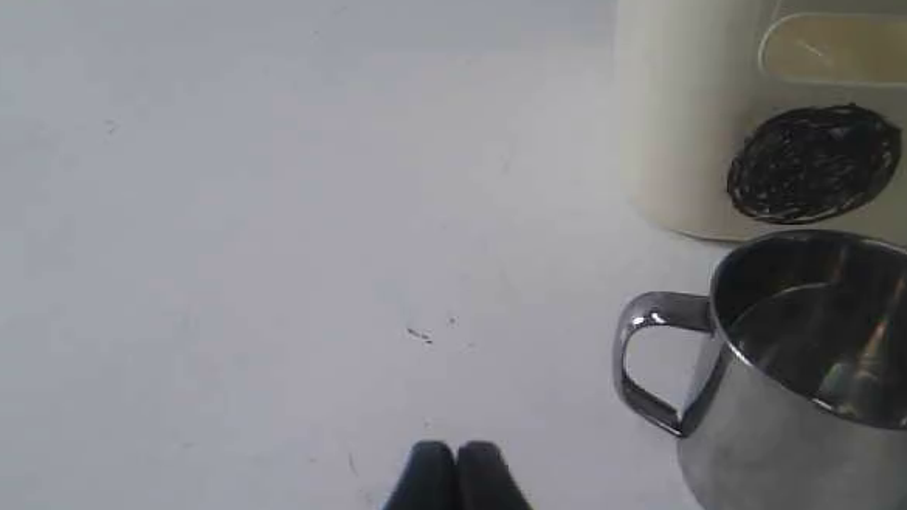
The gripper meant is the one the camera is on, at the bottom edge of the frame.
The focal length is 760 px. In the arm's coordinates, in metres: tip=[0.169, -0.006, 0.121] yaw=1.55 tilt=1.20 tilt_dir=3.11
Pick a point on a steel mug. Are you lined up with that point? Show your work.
Steel mug: at (806, 428)
Spot straight below the gripper: below the image
Offset right in the image ≈ 0.097 m
Offset up in the image ≈ 0.062 m
Image right, in the arm's axes = (cos(yaw), sin(yaw)) = (cos(1.55), sin(1.55)) = (0.021, 1.000)
Image up, in the arm's axes = (-sin(yaw), cos(yaw)) = (-1.000, 0.021)
Move = offset right × image right + offset up × image up = 0.097 × (0.021, 1.000) + 0.062 × (-1.000, 0.021) = (-0.060, 0.098) m
Target = tip + move = (0.169, -0.006) + (-0.060, 0.098) = (0.109, 0.092) m
Length of the move = √((-0.060)² + 0.098²) = 0.115 m
Lined up (within 0.02 m)? 0.115 ≥ 0.02, so no
